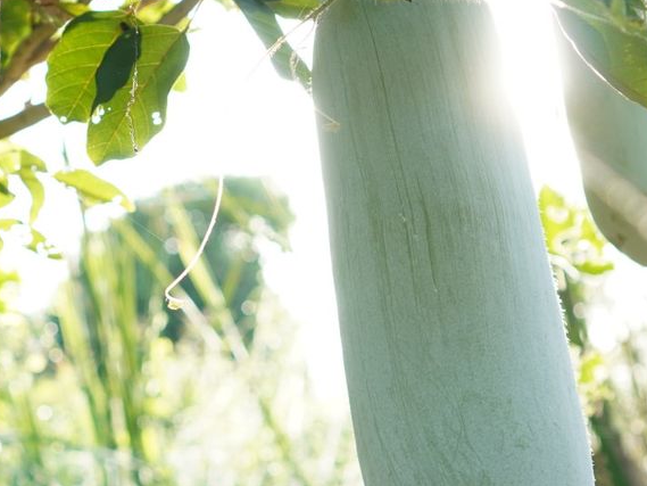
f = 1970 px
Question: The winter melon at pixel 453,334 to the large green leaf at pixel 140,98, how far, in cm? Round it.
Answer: Approximately 33 cm

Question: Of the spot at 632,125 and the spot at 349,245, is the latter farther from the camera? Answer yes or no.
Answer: No

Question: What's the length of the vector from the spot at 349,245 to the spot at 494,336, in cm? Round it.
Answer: Approximately 14 cm

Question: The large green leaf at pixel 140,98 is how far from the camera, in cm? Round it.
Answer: Approximately 162 cm

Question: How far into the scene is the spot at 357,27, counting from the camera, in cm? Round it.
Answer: Approximately 156 cm

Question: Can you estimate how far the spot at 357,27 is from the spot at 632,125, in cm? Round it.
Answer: Approximately 35 cm

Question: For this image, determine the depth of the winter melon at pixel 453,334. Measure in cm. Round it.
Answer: Approximately 148 cm

